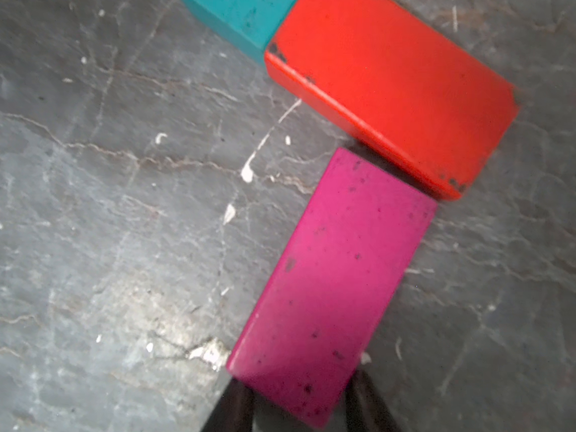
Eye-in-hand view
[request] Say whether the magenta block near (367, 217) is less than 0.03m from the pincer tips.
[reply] no
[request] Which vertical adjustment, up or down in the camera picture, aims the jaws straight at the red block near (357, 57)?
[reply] up
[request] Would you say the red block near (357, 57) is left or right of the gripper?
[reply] right
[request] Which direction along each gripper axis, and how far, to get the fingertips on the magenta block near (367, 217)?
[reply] 0.015m to the right, 0.046m up and 0.009m forward
